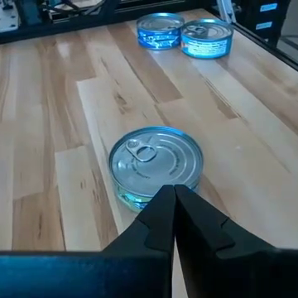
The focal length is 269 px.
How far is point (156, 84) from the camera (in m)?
0.39
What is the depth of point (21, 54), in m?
0.48
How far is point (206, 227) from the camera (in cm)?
6.9
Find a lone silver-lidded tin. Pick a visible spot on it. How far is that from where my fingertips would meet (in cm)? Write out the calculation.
Where the fingertips would meet: pixel (176, 198), depth ≈ 11.0 cm
Lone silver-lidded tin: pixel (156, 161), depth ≈ 24.4 cm
Ahead = object depth − fingertip depth = 24.4 − 11.0 = 13.4 cm
Right of the fingertips ≈ -0.5 cm
Down from the fingertips ≈ -1.0 cm
Straight-line distance = √(ahead² + right² + down²) = √(13.4² + (-0.5)² + (-1.0)²) = 13.4 cm
